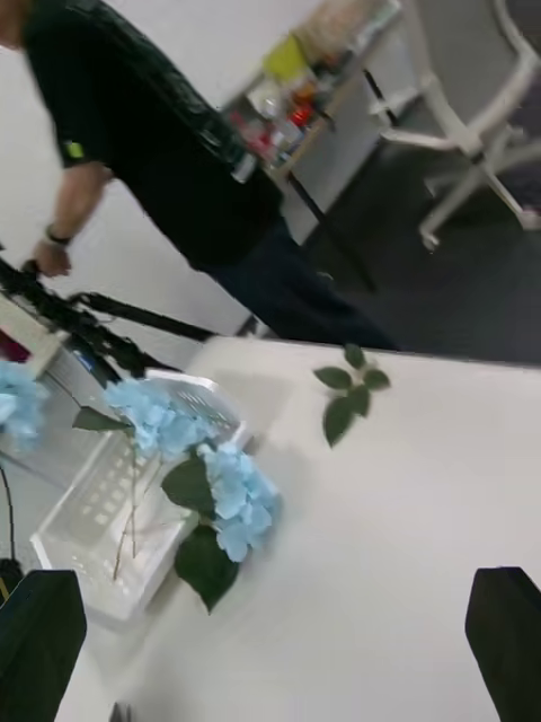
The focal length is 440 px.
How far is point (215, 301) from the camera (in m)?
2.556
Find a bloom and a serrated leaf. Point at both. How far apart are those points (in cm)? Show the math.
Bloom: pixel (245, 504), depth ~ 54.7 cm
Serrated leaf: pixel (202, 562), depth ~ 57.1 cm
Difference across the image ~ 10.1 cm
Depth difference = 57.1 - 54.7 = 2.4 cm
Distance = sqrt(difference across the image**2 + depth difference**2) = sqrt(10.1**2 + 2.4**2) = 10.4 cm
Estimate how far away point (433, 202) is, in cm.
212.9
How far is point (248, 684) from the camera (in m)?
0.464
